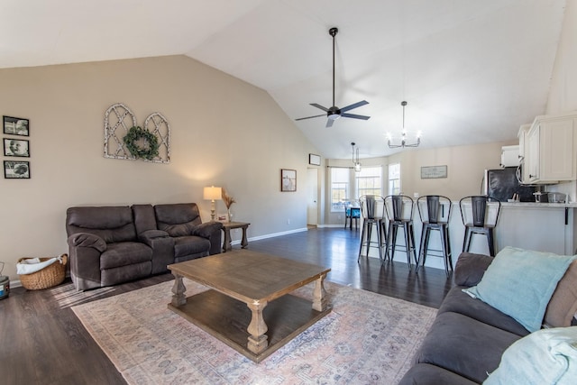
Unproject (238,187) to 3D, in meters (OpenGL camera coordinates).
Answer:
(-1.18, 0.11, -6.27)

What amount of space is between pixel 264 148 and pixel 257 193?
3.96 ft

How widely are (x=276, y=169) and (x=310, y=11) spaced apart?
4.03 m

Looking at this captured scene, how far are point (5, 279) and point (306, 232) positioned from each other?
6.19 meters

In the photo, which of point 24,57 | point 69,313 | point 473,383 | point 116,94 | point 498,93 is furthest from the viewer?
point 498,93

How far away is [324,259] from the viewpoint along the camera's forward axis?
486cm

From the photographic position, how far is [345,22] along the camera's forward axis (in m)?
4.06

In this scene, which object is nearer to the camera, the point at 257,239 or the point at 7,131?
the point at 7,131

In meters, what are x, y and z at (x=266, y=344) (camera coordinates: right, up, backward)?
(-0.17, -1.16, -2.02)

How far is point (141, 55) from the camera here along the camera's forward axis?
4.42 metres

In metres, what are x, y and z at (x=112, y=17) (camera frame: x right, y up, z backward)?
(-2.00, 1.98, -3.01)

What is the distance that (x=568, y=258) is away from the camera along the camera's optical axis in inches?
60.3

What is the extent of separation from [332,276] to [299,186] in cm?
446

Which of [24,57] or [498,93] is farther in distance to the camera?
[498,93]

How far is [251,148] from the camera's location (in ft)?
21.6

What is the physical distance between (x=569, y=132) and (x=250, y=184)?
5441 millimetres

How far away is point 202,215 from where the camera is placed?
5.62 meters

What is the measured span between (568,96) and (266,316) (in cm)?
465

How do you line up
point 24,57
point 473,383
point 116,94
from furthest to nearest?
1. point 116,94
2. point 24,57
3. point 473,383

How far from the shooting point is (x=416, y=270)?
4145mm

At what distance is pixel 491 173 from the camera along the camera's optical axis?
19.6 ft

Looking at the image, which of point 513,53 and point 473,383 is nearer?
point 473,383

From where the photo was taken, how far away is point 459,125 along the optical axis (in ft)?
20.2
